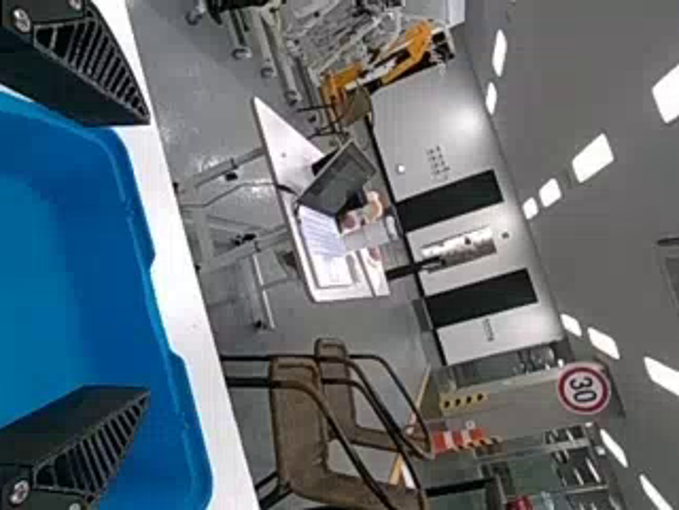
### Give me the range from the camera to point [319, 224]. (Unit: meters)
1.43

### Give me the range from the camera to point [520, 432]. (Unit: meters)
7.56

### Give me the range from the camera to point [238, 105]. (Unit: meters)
3.28

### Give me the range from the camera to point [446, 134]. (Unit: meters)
8.71

